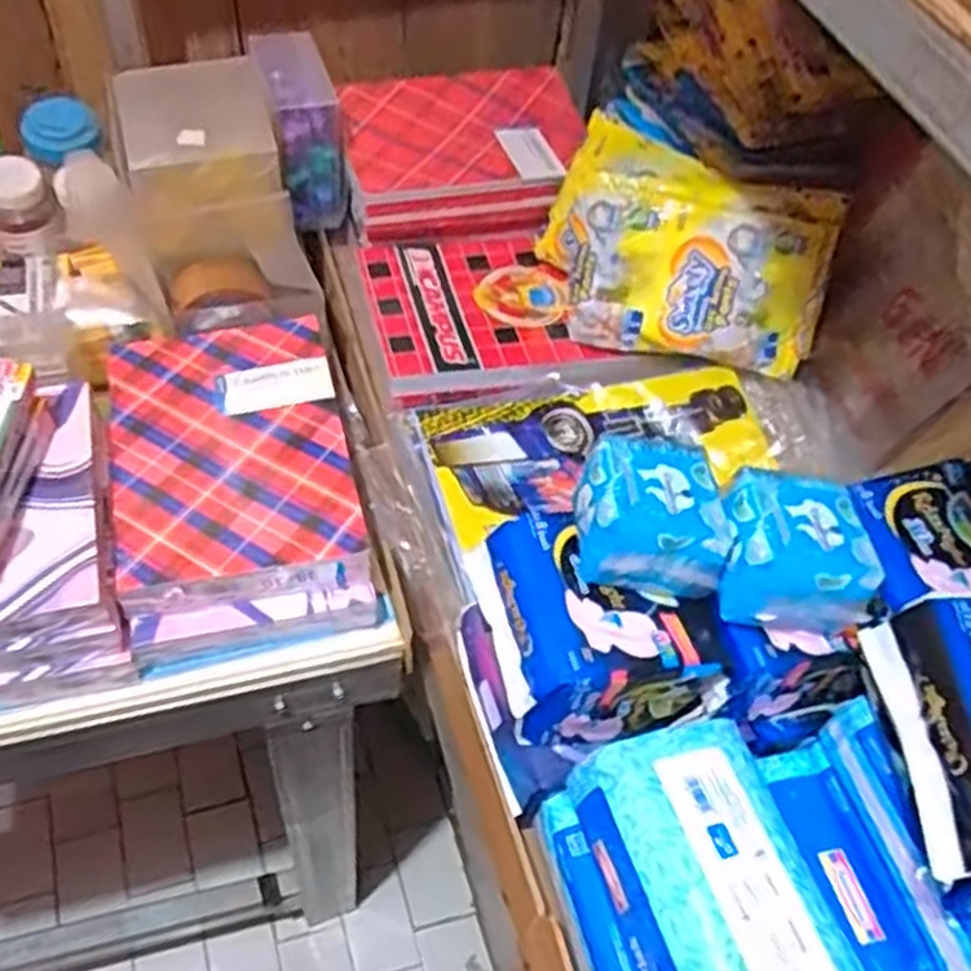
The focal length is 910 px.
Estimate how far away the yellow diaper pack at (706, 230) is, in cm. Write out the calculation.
Endpoints: (548, 214), (821, 307)
Actual span ~ 25.6 cm
Span in pixels = sqrt((821 - 548)**2 + (307 - 214)**2) = 288 px
Distance from the camera = focal length * actual span / span in pixels = 910 * 25.6 / 288 = 80.9 cm
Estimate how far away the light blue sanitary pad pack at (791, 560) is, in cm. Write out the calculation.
Endpoints: (721, 574), (885, 574)
Actual span ~ 9.7 cm
Span in pixels = 885 - 721 = 164 px
Distance from the camera = focal length * actual span / span in pixels = 910 * 9.7 / 164 = 53.8 cm
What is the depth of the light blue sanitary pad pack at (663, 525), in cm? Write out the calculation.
Endpoints: (655, 437), (655, 595)
Actual span ~ 9.6 cm
Span in pixels = 595 - 437 = 158 px
Distance from the camera = focal length * actual span / span in pixels = 910 * 9.6 / 158 = 55.3 cm
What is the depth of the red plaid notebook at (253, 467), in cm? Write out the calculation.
Endpoints: (110, 492), (349, 447)
Actual span ~ 18.6 cm
Span in pixels = sqrt((349 - 110)**2 + (492 - 447)**2) = 243 px
Distance from the camera = focal length * actual span / span in pixels = 910 * 18.6 / 243 = 69.7 cm
